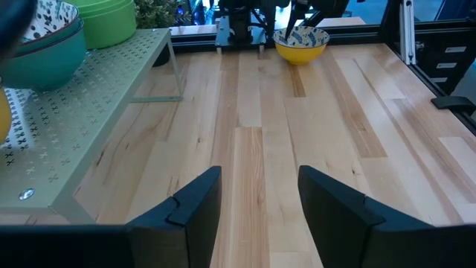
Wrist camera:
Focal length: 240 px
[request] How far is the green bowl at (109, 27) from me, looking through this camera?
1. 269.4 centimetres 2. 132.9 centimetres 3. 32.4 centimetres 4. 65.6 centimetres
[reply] 3
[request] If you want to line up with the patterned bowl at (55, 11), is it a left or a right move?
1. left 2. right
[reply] 1
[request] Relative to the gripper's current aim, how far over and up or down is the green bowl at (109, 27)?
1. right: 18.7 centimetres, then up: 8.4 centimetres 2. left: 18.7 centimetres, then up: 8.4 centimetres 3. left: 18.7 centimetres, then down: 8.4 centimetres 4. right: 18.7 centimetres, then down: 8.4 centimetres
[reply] 2
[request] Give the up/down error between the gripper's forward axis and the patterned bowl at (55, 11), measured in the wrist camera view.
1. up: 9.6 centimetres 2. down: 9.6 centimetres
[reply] 1
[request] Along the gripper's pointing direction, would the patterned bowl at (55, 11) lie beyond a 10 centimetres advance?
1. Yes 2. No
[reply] 1
